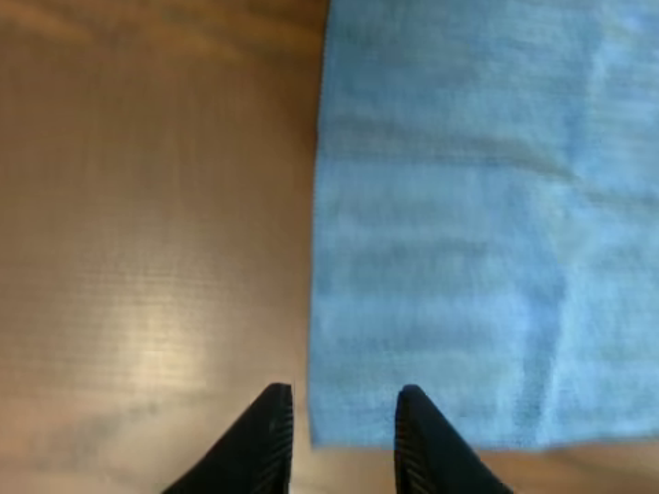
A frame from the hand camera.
Determine whether the cloth at <547, 129> is within 60 cm of the end-effector fingertips.
[A] Yes
[B] No
-> A
